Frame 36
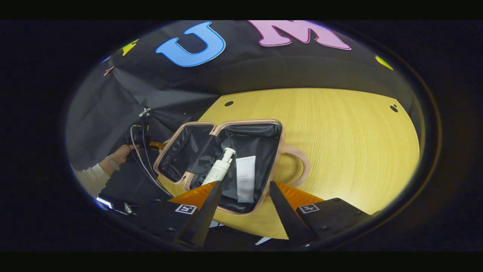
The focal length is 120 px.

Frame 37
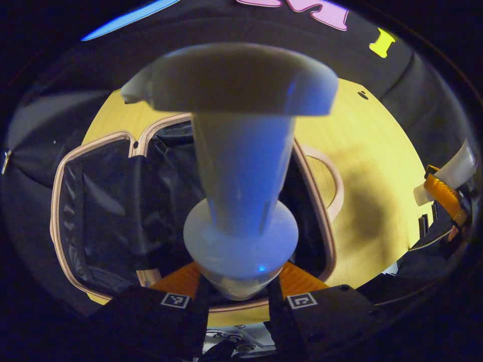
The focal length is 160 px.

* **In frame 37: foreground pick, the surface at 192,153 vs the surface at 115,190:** the surface at 115,190
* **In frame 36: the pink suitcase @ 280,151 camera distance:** 10 in
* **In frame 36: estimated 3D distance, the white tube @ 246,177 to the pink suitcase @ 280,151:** 5 in
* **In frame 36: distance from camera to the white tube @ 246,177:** 12 in
